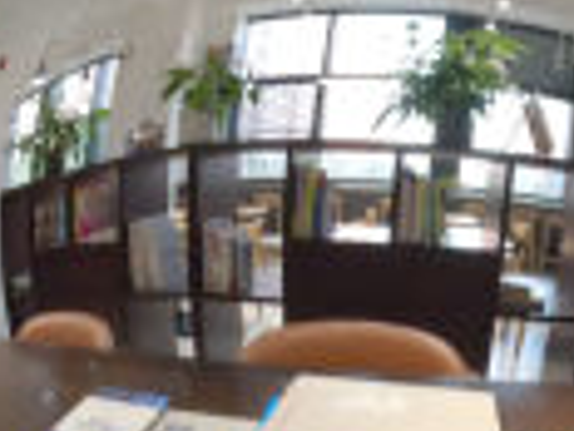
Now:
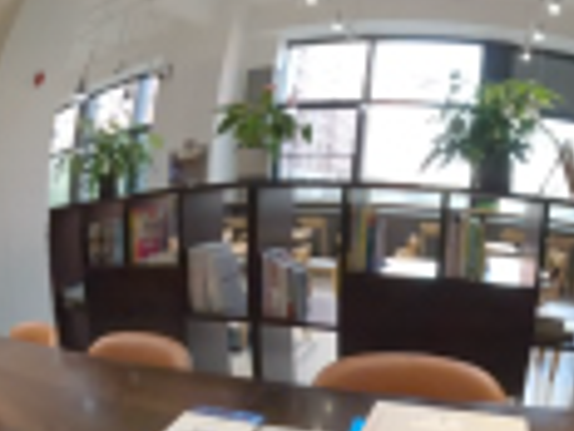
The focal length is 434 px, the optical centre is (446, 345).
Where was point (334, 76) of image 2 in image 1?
[294, 54]
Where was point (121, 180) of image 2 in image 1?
[68, 158]
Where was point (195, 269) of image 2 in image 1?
[135, 245]
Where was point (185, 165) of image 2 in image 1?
[141, 147]
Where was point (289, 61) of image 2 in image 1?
[249, 37]
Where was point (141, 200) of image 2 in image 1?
[84, 176]
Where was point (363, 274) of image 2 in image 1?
[309, 240]
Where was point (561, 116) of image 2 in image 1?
[524, 87]
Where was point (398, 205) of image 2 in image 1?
[353, 179]
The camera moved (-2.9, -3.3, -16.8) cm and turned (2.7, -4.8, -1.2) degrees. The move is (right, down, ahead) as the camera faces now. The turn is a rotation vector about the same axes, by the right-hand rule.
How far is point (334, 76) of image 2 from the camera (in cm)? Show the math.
Same point in image 1: (294, 54)
Lens distortion: too large to triangulate
Estimated depth ≈ 557.0 cm
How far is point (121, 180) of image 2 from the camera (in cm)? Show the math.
Same point in image 1: (68, 158)
Lens distortion: too large to triangulate
Estimated depth ≈ 171.3 cm
